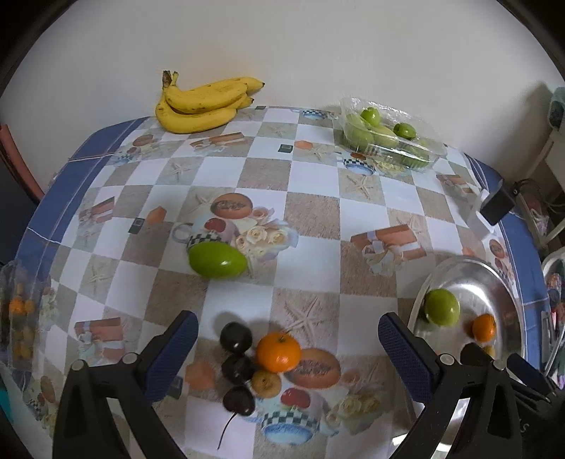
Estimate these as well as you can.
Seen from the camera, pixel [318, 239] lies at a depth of 0.240 metres.
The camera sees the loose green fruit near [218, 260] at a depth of 0.193 metres.
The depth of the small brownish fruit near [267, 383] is 0.150 metres.
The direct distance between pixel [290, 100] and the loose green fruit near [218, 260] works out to 0.382 metres.
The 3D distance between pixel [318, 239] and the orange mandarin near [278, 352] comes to 0.131 metres.
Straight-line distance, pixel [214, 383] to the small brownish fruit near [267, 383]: 0.055 metres.
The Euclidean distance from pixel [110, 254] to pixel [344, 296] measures 0.296 metres.
